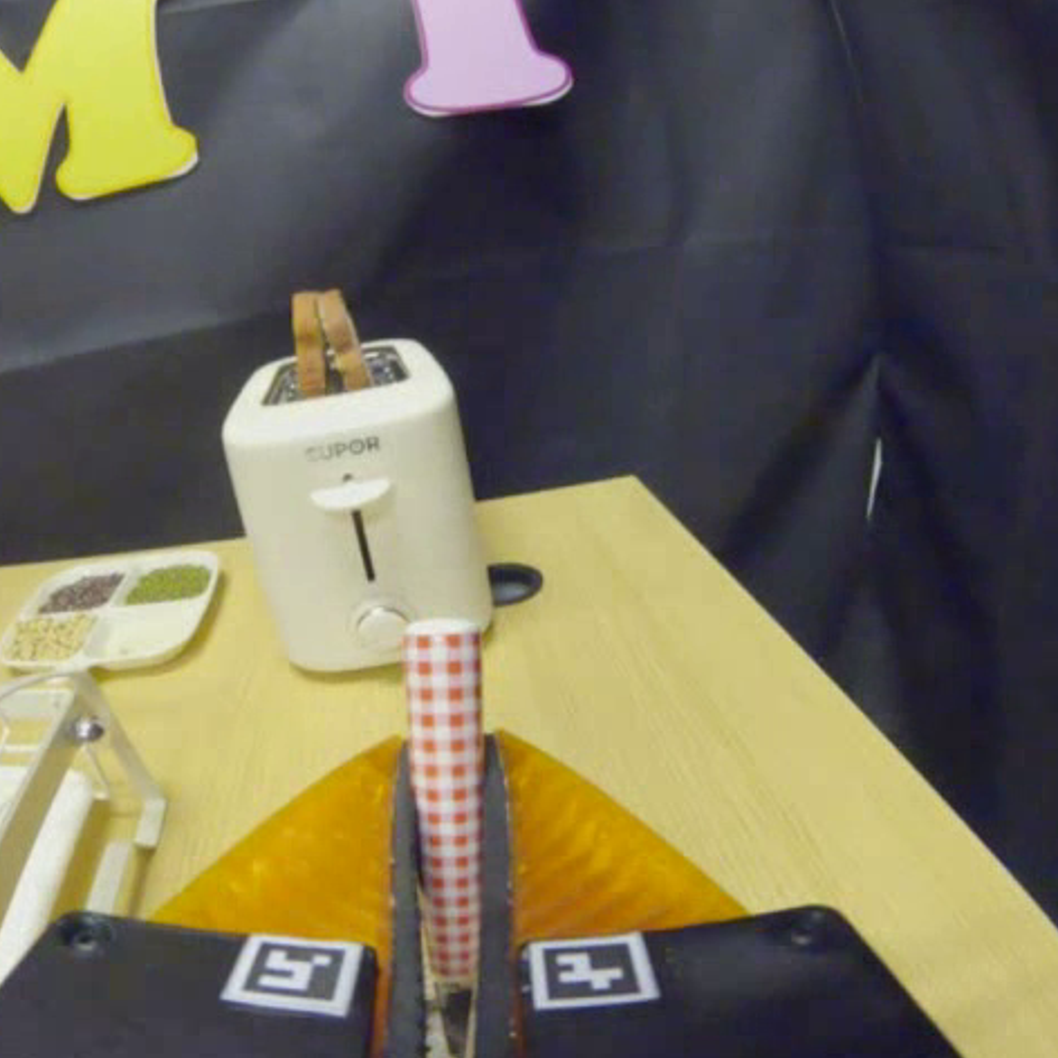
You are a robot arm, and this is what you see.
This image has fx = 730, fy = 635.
Measured against the white toaster, does the white divided tray at (108, 630) sit left or right in the frame?
A) right
B) left
Answer: B) left
Does the white toaster need to move down or up in the image so that it reaches the white divided tray at (108, 630)?
A) up
B) down
Answer: B) down
Would the white toaster be narrow enough for fingers opened to 0.066 m?
A) No
B) Yes
Answer: A) No
